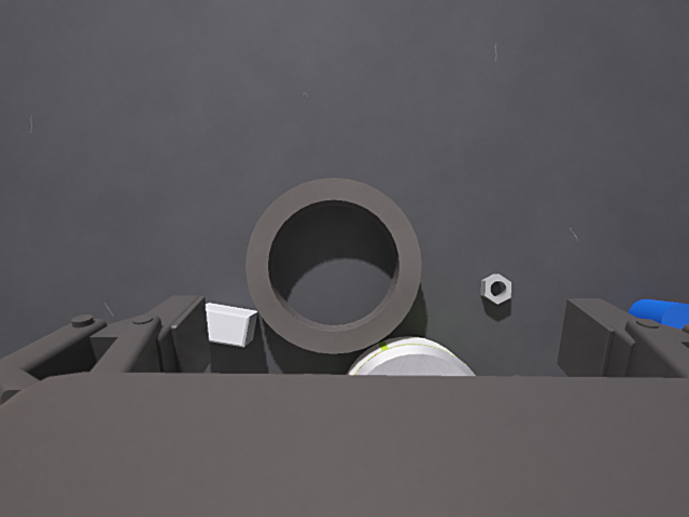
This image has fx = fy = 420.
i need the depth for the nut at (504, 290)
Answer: Around 10.2 inches.
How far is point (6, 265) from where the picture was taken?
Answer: Around 10.3 inches.
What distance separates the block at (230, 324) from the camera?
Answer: About 9.3 inches from the camera.
